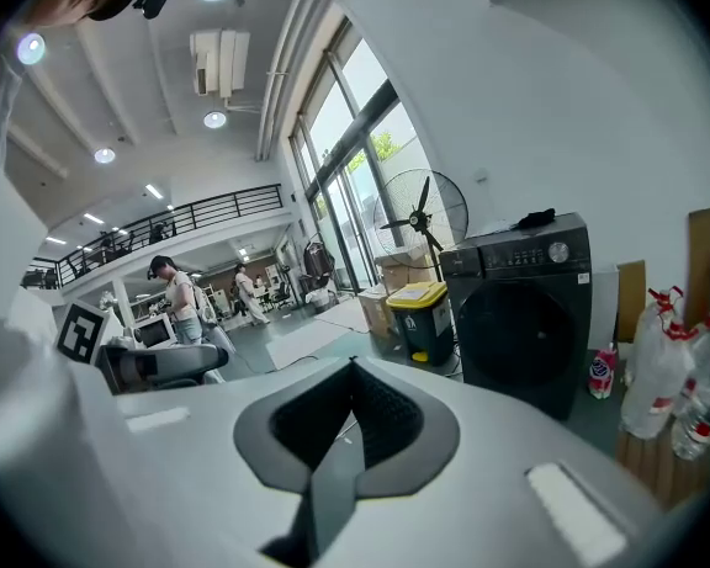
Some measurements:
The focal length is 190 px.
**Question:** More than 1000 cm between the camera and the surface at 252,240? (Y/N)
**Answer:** N

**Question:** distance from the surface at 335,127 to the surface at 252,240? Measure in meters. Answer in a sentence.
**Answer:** The vector from the surface at 335,127 to the surface at 252,240 has a length of 4.545 m.

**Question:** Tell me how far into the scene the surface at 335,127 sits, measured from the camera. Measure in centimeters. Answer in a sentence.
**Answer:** The depth of the surface at 335,127 is 259.6 cm.

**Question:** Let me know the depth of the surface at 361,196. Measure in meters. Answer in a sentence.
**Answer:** The range from the camera to the surface at 361,196 is 2.806 m.

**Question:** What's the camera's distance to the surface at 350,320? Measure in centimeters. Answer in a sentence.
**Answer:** The surface at 350,320 appears at a camera distance of 271.5 cm.

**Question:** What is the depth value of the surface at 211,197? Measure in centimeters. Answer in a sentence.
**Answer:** The surface at 211,197 sits 401.2 cm from the camera.

